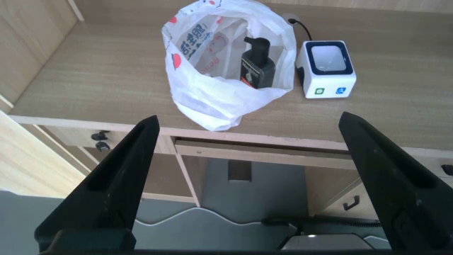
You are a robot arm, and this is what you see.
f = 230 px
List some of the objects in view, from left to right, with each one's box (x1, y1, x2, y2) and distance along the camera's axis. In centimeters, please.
white plastic bag: [162, 0, 297, 131]; 54.5 cm
black pump bottle: [240, 37, 275, 89]; 40.9 cm

